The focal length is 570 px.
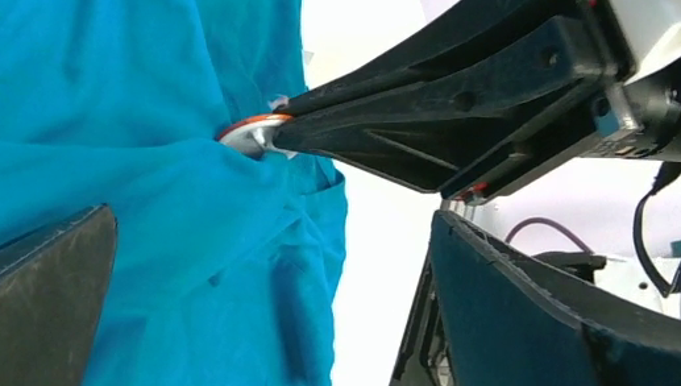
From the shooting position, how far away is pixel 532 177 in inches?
9.53

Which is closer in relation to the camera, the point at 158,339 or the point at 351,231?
the point at 158,339

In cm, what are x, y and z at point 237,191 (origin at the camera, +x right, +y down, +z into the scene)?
(-4.3, -0.1, 23.4)

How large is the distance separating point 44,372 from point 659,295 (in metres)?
0.53

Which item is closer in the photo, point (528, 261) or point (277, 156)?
point (528, 261)

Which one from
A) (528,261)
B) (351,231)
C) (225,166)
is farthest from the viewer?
(351,231)

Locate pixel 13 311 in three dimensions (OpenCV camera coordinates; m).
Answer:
(-0.054, 0.020, 0.091)

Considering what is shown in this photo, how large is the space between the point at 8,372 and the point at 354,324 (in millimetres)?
341

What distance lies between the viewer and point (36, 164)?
17.6 cm

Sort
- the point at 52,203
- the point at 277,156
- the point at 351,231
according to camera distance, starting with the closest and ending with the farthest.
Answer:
the point at 52,203
the point at 277,156
the point at 351,231

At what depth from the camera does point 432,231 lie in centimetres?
14.9

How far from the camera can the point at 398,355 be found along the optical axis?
1.608ft

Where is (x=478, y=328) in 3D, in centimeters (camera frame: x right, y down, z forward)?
(2.6, 2.5, 11.1)

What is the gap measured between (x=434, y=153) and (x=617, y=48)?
79mm

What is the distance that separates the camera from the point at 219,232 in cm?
23.1

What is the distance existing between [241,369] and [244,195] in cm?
10.4

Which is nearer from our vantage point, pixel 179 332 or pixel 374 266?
pixel 179 332

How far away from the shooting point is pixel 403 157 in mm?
257

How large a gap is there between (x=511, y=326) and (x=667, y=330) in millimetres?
23

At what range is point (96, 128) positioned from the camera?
0.725ft

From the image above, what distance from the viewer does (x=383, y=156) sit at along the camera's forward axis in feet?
0.84

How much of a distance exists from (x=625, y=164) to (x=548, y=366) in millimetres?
795

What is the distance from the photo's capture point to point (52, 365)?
10.6 cm
